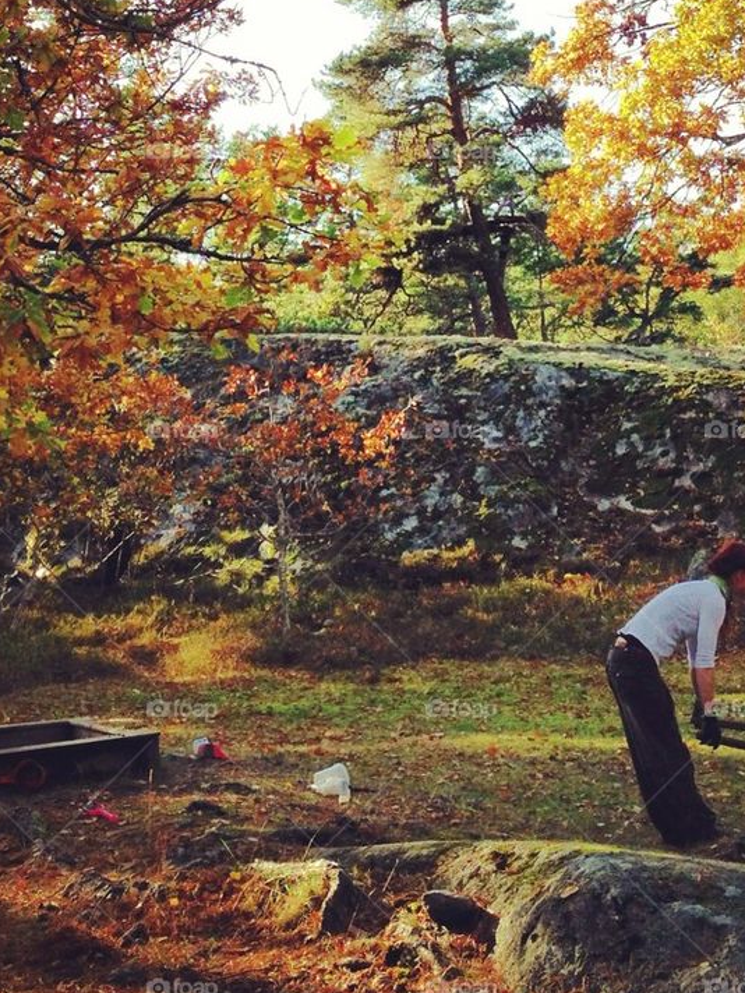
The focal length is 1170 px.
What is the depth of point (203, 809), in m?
7.918
